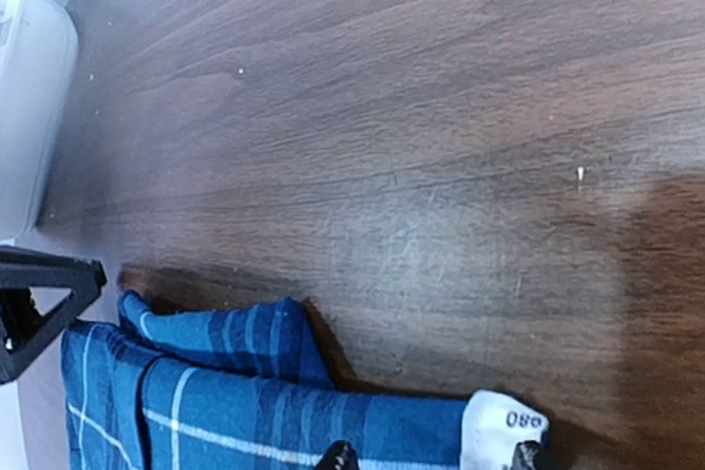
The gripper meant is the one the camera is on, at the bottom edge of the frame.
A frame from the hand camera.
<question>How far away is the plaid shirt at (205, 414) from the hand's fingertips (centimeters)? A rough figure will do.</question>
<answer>8</answer>
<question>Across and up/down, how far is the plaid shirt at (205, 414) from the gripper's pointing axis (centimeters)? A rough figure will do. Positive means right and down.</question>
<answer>[-7, 2]</answer>
